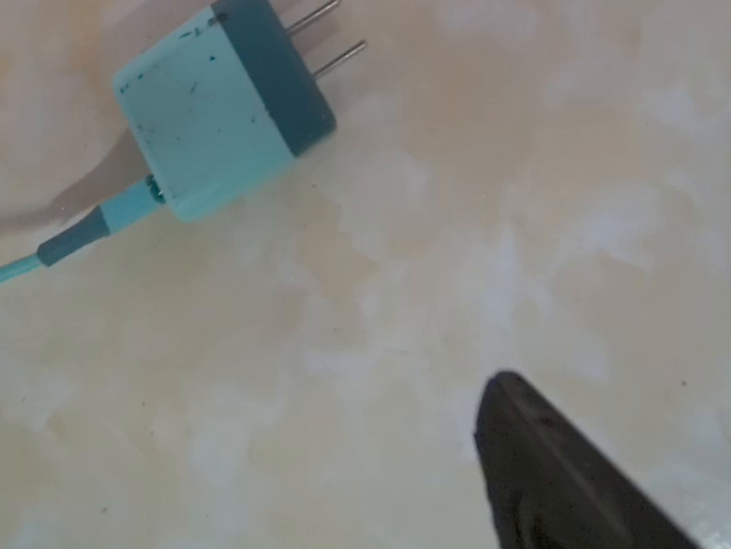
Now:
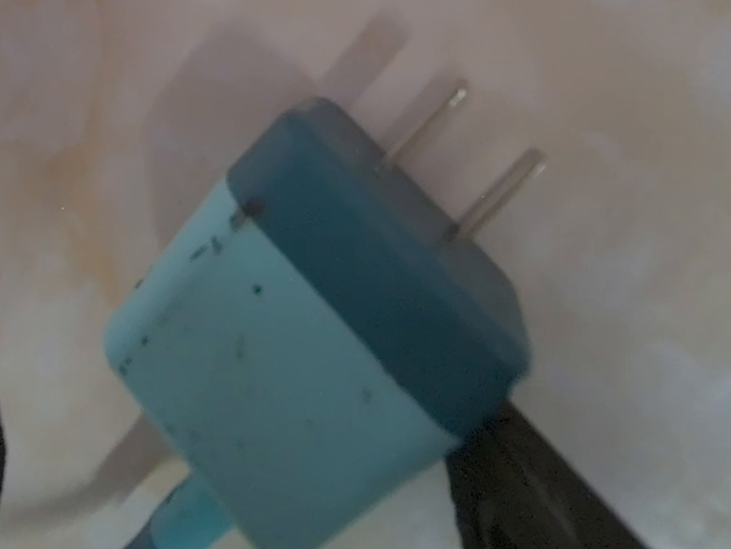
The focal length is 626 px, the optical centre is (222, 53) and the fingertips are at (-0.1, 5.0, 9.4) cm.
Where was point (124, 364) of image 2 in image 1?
[124, 87]
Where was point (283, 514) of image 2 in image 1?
[193, 181]
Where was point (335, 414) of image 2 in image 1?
[233, 128]
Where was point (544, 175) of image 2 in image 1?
[364, 54]
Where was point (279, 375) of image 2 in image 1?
[210, 103]
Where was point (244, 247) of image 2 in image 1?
[212, 35]
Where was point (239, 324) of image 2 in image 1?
[197, 74]
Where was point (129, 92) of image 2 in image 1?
out of view
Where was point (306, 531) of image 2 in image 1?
[205, 192]
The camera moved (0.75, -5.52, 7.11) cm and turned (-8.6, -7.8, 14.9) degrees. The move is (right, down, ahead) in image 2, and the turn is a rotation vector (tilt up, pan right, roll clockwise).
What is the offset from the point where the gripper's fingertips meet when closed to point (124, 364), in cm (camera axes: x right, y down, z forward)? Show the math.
Match in image 1: (124, 87)
Lens distortion: small
Without the rotation = (124, 87) rotated by (8.6, 7.8, -14.9) degrees = (209, 7)
Parallax in y = 7 − 364 = -357 px
Pixels from centre = 7 − 53 = -46 px
Depth = (focal length × move down − pixels from centre × move ahead) ÷ parallax = (626 × (-5.52) − (-46) × 7.11) ÷ (-357) = (-3455.52 − (-327.06)) ÷ (-357) = -3128.46 ÷ (-357) = 8.8 cm
Right of the camera ≈ -1.4 cm
Down from the camera ≈ 4.1 cm
Offset = (right, down, depth) − fingertips = (-1.4, 4.1, 8.8) − (-0.1, 5.0, 9.4) = (-1.3, -0.9, -0.6) cm
Between the fingers? maybe
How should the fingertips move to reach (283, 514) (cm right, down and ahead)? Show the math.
Match in image 1: (193, 181)
Lens distortion: small
Without the rotation = (193, 181) rotated by (8.6, 7.8, -14.9) degrees = (299, 79)
Parallax in y = 79 − 514 = -435 px
Pixels from centre = 79 − 53 = 26 px
Depth = (focal length × move down − pixels from centre × move ahead) ÷ parallax = (626 × (-5.52) − 26 × 7.11) ÷ (-435) = (-3455.52 − 184.86) ÷ (-435) = -3640.38 ÷ (-435) = 8.4 cm
Right of the camera ≈ 0.8 cm
Down from the camera ≈ 5.8 cm
Offset = (right, down, depth) − fingertips = (0.8, 5.8, 8.4) − (-0.1, 5.0, 9.4) = (0.9, 0.8, -1.0) cm
Between the fingers? yes
